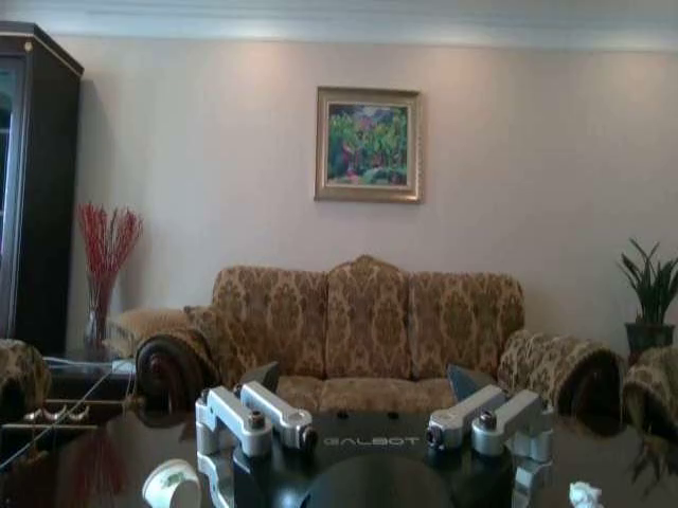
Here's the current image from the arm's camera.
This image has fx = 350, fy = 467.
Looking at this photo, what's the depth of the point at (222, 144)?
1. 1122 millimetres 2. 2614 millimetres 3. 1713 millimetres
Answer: 2.
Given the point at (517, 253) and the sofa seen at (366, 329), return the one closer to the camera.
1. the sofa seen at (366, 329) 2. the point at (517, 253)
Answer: 1.
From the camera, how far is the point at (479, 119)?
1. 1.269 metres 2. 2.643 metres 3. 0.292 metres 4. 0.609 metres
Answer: 2.
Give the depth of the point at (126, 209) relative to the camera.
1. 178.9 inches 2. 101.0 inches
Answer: 2.
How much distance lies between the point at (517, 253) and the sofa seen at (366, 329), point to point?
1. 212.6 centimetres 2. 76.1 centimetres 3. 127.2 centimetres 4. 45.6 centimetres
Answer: 3.
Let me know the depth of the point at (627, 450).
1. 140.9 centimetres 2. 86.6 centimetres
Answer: 2.
